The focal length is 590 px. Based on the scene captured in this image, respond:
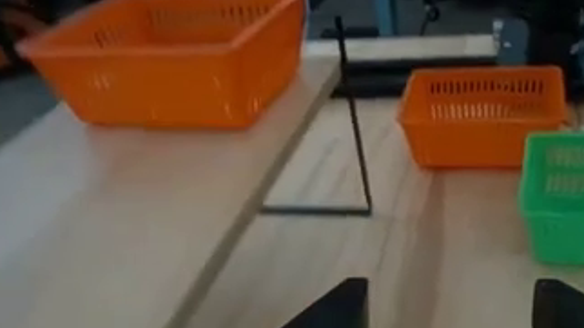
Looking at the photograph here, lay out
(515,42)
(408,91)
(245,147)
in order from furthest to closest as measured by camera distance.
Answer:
(515,42) → (408,91) → (245,147)

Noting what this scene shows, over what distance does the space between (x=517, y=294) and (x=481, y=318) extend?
0.034m

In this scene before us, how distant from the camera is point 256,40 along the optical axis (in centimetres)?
36.2

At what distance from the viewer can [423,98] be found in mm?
596

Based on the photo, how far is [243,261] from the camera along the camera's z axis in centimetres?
48.7

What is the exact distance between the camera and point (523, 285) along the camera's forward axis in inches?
15.48

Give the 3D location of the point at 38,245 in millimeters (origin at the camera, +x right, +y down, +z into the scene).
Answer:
(-122, 41, 315)

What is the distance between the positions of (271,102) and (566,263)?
24.0cm

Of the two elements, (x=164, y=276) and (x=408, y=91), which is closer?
(x=164, y=276)

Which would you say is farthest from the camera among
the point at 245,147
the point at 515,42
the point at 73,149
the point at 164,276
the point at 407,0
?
the point at 407,0

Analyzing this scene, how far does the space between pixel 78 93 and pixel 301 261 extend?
0.196 meters

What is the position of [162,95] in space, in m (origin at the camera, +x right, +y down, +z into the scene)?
(-0.075, -0.040, 0.377)

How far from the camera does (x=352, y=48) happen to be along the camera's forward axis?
2.707 ft

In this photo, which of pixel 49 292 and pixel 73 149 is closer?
pixel 49 292

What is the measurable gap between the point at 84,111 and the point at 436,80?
339 millimetres

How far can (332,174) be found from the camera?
1.897 ft

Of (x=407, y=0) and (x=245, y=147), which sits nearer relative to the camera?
(x=245, y=147)

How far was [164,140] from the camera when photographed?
15.18 inches

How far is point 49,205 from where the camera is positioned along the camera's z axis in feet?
1.138

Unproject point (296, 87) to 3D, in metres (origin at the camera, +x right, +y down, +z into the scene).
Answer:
(0.005, -0.052, 0.415)

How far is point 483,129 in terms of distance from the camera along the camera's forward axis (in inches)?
19.89

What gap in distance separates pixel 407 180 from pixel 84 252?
314mm

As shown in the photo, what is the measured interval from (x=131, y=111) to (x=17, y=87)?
340.5 cm
